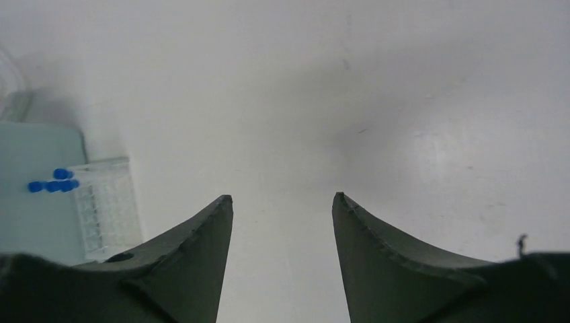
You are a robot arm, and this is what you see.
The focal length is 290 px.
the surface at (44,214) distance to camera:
36.3 centimeters.
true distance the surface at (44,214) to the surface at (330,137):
36.5 centimeters.
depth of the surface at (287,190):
32.4 centimeters.
